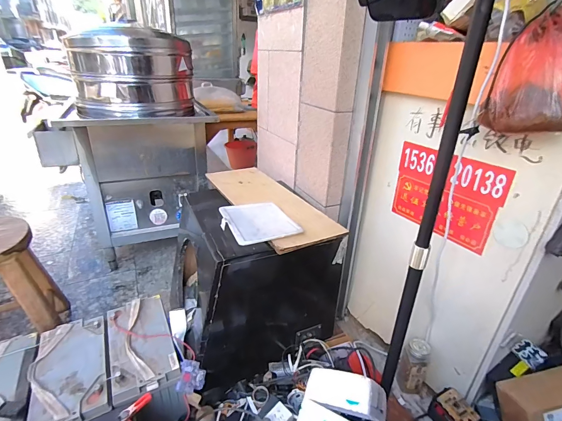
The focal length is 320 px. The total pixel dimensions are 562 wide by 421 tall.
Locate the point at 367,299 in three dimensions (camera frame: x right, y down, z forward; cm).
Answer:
(32.3, 33.1, 117.8)

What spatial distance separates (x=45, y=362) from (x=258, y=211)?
698 mm

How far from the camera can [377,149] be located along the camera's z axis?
3.254ft

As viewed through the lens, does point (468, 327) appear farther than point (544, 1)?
Yes

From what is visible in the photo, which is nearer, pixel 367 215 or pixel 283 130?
pixel 367 215

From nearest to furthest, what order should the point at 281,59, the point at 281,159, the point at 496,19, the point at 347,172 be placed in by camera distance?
the point at 496,19 < the point at 347,172 < the point at 281,59 < the point at 281,159

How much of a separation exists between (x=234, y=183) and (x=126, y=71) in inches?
25.29

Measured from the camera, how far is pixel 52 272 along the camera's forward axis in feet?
4.786

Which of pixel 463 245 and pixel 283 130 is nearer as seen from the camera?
pixel 463 245

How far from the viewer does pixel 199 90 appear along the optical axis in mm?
1928

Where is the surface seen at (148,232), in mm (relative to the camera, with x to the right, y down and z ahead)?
(-624, 102, 1487)

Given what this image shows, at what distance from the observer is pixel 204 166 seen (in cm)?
150.8

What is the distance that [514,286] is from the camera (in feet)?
2.391

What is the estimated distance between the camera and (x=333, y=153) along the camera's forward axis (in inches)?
38.05

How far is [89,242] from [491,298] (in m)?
1.805

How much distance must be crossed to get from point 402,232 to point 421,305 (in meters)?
0.229

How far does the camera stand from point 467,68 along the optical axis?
1.544ft

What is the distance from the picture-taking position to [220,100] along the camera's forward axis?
78.29 inches

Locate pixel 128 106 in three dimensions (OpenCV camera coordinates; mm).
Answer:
(-625, -428, 1295)

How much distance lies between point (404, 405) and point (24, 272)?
121.2cm

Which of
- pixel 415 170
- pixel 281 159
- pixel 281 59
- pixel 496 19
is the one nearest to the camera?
pixel 496 19

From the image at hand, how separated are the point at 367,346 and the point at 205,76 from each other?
7.166 ft

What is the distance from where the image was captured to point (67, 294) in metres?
1.349
